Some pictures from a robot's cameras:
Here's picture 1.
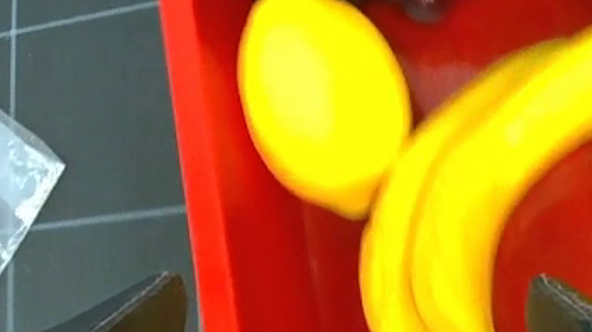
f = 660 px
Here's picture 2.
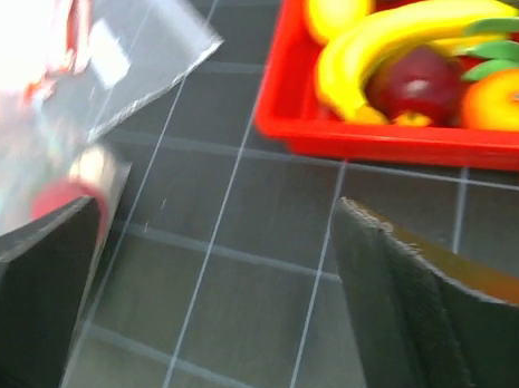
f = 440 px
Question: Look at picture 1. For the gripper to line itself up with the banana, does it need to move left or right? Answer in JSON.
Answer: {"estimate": "right"}

